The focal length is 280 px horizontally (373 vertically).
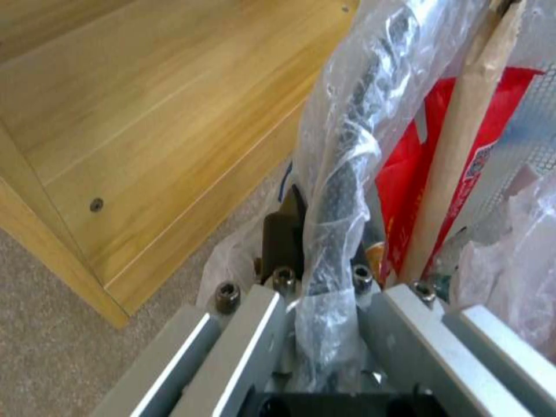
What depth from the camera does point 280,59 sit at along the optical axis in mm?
438

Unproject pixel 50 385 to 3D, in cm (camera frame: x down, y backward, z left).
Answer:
(14.8, -31.1, 25.2)

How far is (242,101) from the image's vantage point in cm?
39.4

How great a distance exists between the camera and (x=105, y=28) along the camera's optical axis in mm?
409

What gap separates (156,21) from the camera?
43.1cm

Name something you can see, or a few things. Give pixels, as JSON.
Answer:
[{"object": "plastic liner", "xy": [347, 115]}]

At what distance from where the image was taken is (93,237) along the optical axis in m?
0.290

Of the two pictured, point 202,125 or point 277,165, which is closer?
point 202,125

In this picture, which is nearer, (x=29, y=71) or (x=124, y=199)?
(x=124, y=199)

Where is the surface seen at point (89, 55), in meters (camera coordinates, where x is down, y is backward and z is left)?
(-0.158, -0.386, 0.259)

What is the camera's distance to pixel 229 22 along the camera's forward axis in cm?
45.5

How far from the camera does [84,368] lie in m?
0.321

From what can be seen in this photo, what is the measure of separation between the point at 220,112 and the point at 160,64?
0.350ft

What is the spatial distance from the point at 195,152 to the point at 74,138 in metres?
0.142

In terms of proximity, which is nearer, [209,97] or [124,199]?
[124,199]

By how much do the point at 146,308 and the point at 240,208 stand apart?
0.162 metres

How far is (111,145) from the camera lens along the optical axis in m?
0.336

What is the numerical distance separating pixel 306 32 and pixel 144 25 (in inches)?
10.06
